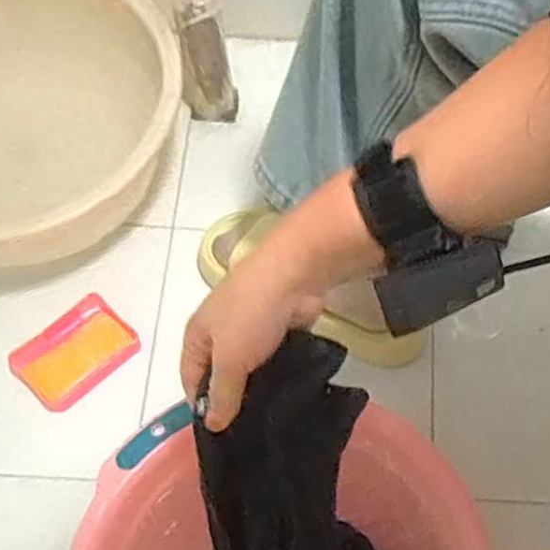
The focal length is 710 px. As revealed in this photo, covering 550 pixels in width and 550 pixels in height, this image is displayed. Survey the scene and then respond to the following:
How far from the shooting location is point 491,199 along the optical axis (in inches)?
14.90

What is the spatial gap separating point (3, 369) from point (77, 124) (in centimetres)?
29.1

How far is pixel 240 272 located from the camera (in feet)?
1.354

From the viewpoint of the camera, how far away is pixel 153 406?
2.516ft

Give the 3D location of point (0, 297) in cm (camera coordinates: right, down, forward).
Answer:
(-29.3, 3.2, 82.5)

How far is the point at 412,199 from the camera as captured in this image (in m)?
0.384

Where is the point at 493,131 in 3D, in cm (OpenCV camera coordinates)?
(11.2, -7.1, 36.6)

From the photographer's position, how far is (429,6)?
1.477ft

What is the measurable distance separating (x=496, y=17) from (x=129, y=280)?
0.518 meters

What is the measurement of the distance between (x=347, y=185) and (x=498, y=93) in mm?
89

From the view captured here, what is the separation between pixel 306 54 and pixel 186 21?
0.898ft

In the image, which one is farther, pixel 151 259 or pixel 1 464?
pixel 151 259

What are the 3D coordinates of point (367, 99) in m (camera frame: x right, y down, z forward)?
(0.072, -0.126, 0.557)

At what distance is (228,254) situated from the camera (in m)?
0.774

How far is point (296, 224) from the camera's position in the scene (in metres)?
0.404

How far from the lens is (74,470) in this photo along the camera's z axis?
0.707 metres

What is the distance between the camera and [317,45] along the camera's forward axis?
57.0cm

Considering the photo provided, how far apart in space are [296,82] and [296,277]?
24.4cm

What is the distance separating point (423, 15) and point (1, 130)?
0.553 meters
